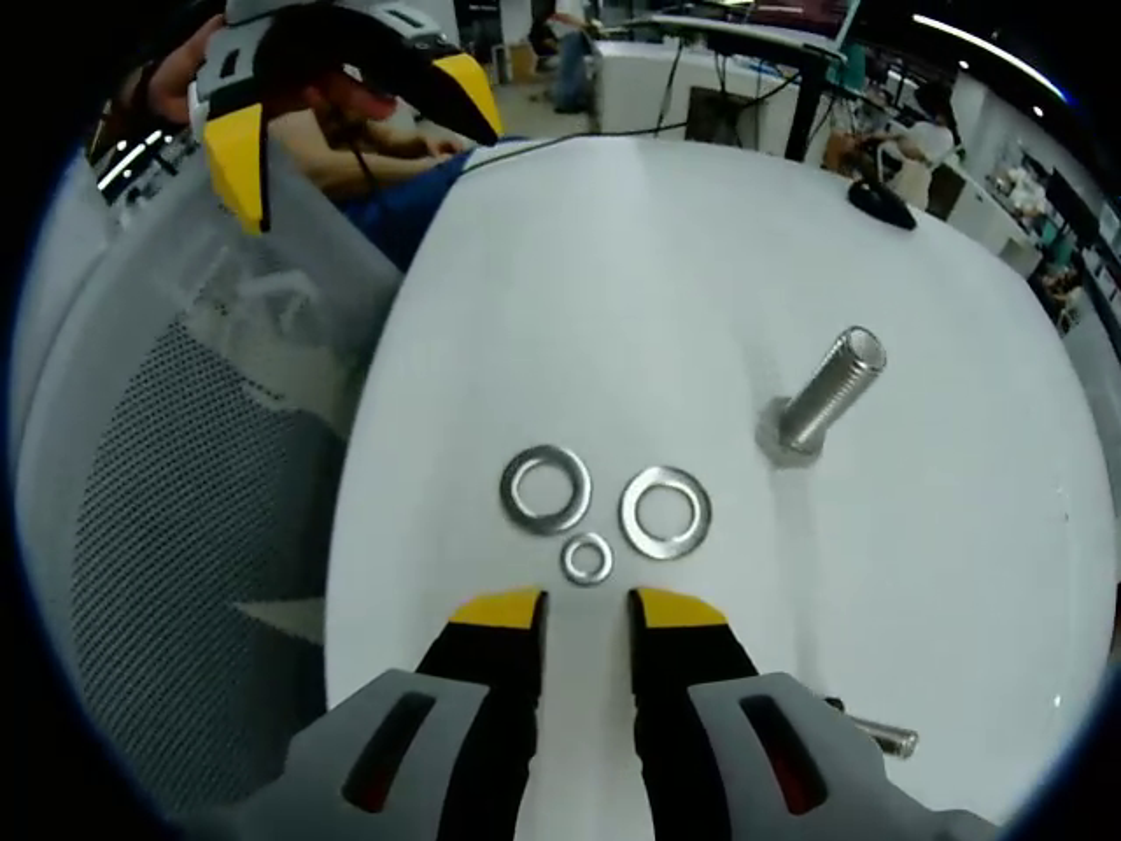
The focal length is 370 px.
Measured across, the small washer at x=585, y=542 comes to 2 cm.
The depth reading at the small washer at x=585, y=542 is 13 cm.
